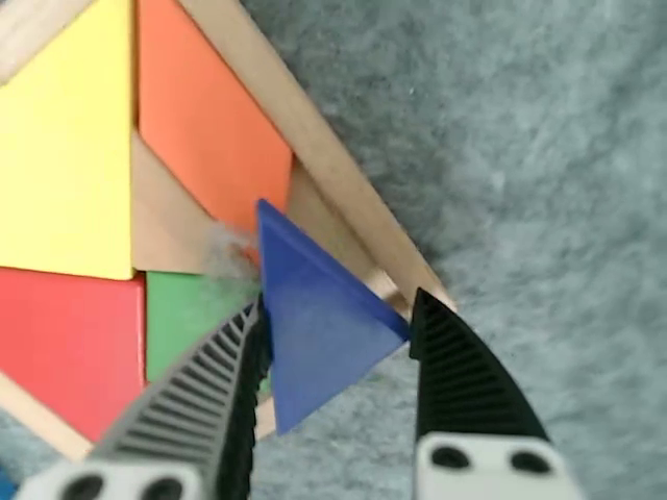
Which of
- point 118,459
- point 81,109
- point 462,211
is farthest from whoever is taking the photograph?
point 462,211

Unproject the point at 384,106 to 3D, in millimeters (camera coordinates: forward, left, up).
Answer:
(114, -15, 33)

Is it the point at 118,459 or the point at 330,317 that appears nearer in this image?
the point at 118,459

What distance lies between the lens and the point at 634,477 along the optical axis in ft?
0.518

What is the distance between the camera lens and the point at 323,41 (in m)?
0.108

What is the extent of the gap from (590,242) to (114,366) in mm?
130

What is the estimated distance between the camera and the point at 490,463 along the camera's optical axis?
2.84 inches

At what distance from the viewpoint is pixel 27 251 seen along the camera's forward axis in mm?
114

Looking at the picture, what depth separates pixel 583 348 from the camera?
138mm

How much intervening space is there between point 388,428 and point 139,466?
0.295 ft

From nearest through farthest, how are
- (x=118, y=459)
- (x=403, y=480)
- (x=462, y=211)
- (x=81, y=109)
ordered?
1. (x=118, y=459)
2. (x=81, y=109)
3. (x=462, y=211)
4. (x=403, y=480)

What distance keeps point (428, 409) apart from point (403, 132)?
65 mm

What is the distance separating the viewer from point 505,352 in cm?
14.1

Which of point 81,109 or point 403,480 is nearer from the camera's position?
point 81,109

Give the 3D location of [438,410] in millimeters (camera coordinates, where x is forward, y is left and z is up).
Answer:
(86, -21, -30)

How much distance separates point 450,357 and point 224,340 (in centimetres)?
4.8

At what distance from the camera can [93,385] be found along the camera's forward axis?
0.425 feet

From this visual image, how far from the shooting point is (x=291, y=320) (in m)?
0.114

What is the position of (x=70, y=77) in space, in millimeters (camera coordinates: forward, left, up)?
(99, 52, 35)

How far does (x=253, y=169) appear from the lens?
0.354 ft

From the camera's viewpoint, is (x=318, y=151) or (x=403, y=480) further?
(x=403, y=480)

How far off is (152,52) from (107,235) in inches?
1.71

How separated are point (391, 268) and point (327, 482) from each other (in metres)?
0.082
